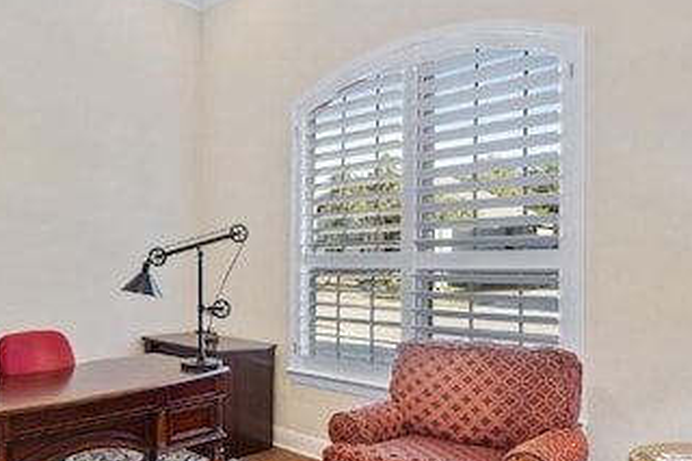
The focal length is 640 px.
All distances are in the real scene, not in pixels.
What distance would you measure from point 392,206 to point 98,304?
2.09m

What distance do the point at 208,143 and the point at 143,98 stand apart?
0.63 meters

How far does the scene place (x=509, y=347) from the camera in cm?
313

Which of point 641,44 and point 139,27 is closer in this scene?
point 641,44

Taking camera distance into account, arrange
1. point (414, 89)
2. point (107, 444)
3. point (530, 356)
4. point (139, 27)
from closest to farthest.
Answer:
1. point (107, 444)
2. point (530, 356)
3. point (414, 89)
4. point (139, 27)

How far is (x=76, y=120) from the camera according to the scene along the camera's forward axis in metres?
4.16

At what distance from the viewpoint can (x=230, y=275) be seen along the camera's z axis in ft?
15.6

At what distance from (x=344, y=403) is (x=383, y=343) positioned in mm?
462

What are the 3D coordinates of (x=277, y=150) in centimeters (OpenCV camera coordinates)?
(-50, -56, 455)

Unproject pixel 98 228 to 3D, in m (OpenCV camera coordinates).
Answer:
(-1.73, -0.02, 4.26)

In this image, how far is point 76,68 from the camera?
4.18 meters

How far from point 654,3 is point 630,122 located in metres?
0.51

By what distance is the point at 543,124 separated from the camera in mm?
3446

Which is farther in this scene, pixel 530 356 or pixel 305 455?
pixel 305 455

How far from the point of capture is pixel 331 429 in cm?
291

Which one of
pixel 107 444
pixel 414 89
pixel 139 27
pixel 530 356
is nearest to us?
pixel 107 444

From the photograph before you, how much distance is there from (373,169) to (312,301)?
3.20 ft

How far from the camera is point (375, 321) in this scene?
403 centimetres

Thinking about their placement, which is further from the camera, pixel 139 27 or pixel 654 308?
pixel 139 27

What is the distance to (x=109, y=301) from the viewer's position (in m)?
4.29

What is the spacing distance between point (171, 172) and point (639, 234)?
3.12 metres

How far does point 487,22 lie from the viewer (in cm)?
363

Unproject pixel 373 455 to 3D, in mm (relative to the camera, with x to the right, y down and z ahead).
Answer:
(95, 906, 2608)
